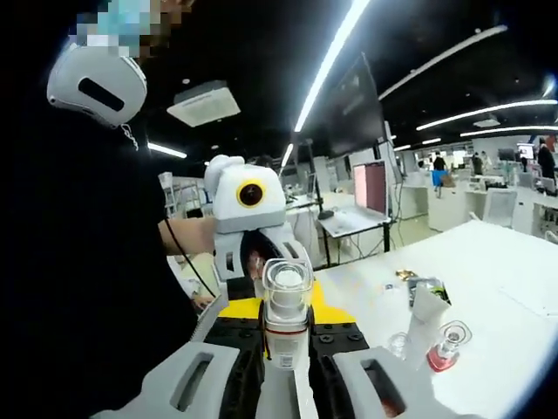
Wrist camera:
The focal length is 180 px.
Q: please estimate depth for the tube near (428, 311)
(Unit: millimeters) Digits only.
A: 154
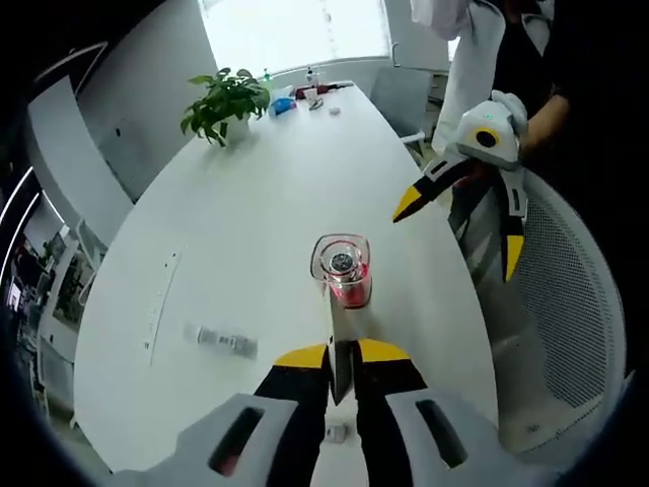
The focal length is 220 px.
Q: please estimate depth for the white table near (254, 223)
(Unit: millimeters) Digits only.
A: 431
